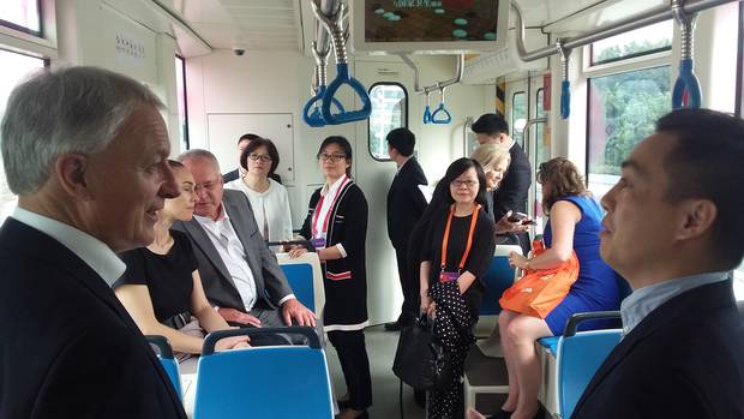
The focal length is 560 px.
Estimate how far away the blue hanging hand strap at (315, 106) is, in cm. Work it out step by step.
Edge pixels: (308, 125), (336, 98)
True span: about 18.3 cm
Apparent span = sqrt((336 - 308)^2 + (125 - 98)^2) = 39 px
Depth = focal length * true span / apparent span = 560 * 18.3 / 39 = 262.8 cm
